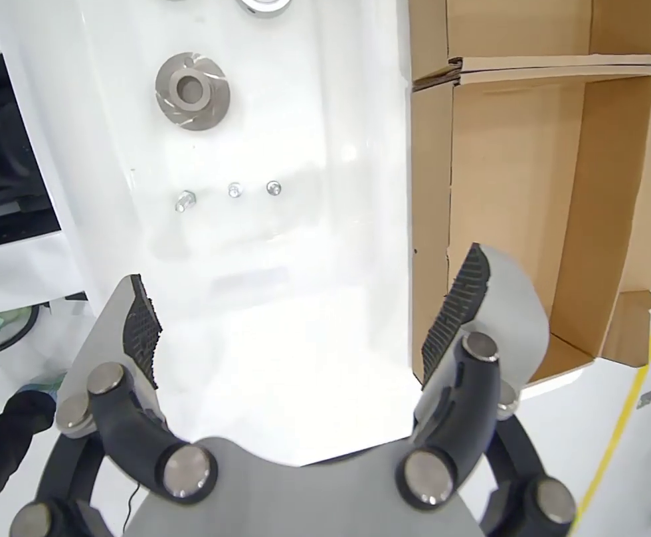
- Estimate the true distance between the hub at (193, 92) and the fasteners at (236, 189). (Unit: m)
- 0.080 m
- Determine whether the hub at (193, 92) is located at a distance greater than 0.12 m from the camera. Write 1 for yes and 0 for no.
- 1
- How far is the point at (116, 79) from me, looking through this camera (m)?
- 0.225 m
